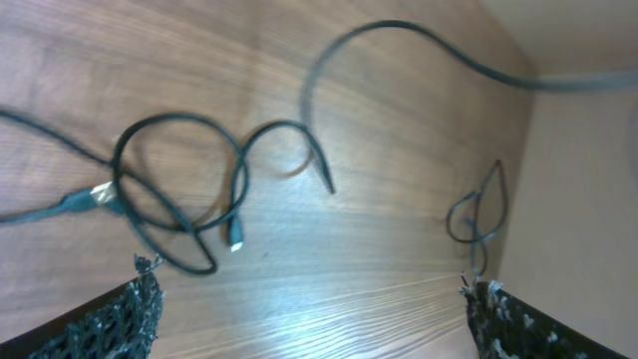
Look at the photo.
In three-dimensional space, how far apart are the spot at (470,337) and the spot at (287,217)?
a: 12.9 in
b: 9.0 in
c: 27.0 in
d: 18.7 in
c
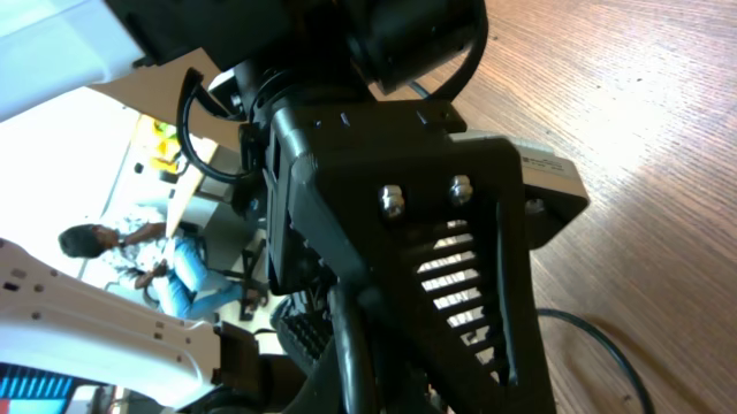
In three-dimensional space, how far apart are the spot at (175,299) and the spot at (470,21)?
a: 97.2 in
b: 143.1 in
a
